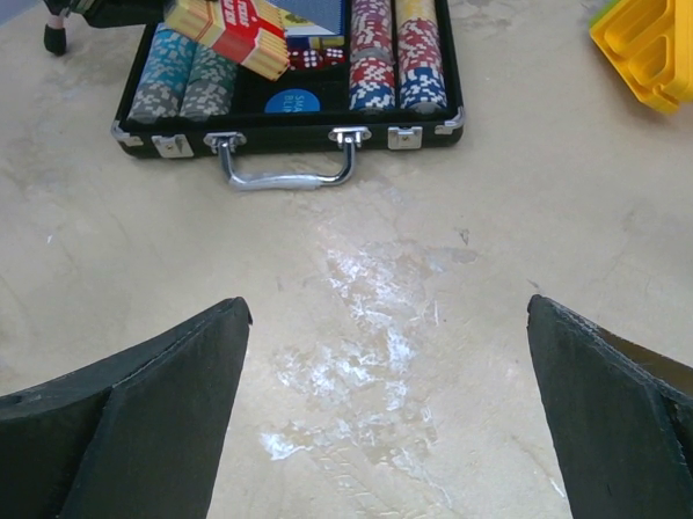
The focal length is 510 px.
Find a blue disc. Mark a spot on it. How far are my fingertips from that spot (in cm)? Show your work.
Where the fingertips would meet: at (383, 337), depth ≈ 14.8 cm
Blue disc: at (292, 99), depth ≈ 46.3 cm
Ahead = object depth - fingertip depth = 46.3 - 14.8 = 31.5 cm
Right of the fingertips ≈ -8.7 cm
Down from the fingertips ≈ -16.3 cm
Distance = √(ahead² + right² + down²) = √(31.5² + (-8.7)² + (-16.3)²) = 36.5 cm
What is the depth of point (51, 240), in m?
0.406
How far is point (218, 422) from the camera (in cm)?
12.2
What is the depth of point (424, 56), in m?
0.438
